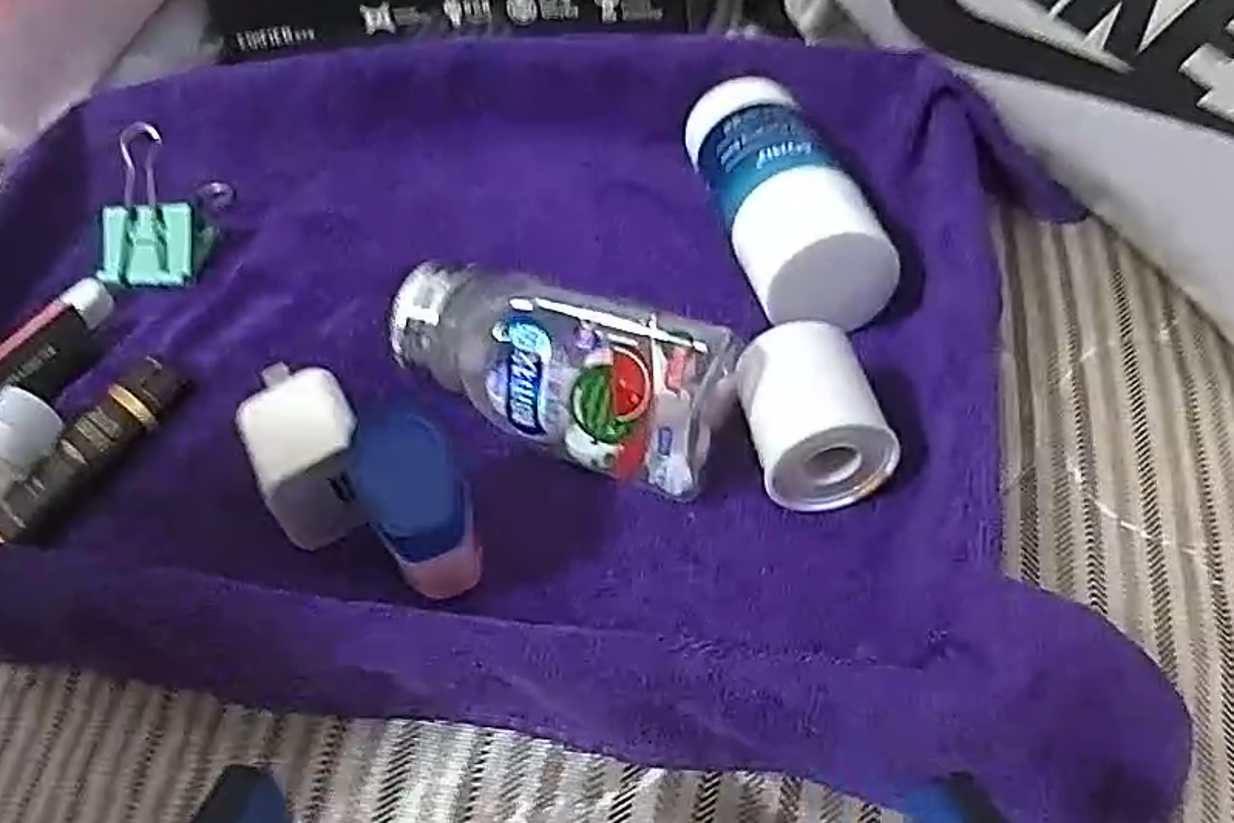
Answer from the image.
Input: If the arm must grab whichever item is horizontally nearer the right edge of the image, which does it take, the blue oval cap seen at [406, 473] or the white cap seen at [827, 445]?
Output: the white cap
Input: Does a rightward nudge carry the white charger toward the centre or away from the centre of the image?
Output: toward the centre
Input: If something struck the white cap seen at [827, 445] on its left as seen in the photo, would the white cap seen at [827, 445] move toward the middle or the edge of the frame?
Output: the edge
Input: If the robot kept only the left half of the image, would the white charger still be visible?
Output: yes
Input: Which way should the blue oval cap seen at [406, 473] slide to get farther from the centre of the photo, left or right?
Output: left
